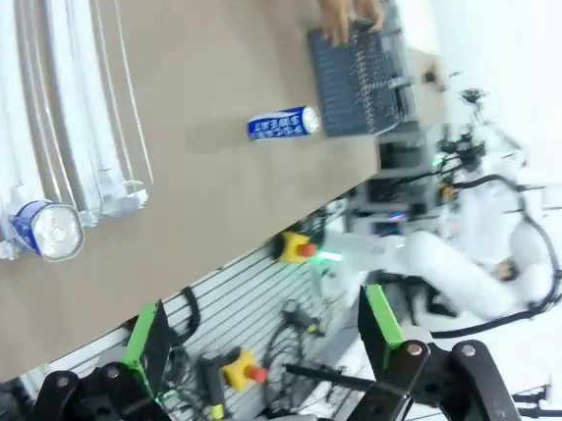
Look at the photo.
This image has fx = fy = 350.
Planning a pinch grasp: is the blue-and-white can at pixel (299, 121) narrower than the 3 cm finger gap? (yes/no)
no
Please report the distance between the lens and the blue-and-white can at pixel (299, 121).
Maybe 23.6 in.
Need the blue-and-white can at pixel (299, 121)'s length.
About 5.6 in.
